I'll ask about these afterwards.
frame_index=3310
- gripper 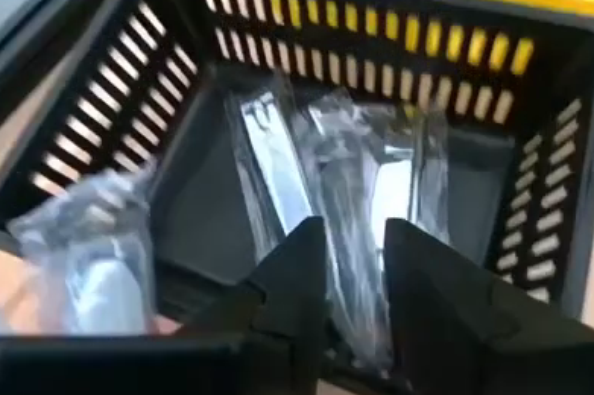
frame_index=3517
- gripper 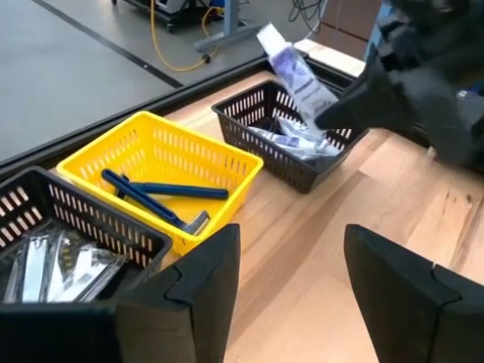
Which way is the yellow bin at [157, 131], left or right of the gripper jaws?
For the yellow bin at [157, 131], it's left.
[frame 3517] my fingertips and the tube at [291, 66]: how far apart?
That's about 189 mm.
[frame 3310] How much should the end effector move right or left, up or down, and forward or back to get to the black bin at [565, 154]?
Approximately 57 mm right, 12 mm up and 27 mm forward.
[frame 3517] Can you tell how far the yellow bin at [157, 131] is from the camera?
352 mm from the camera.
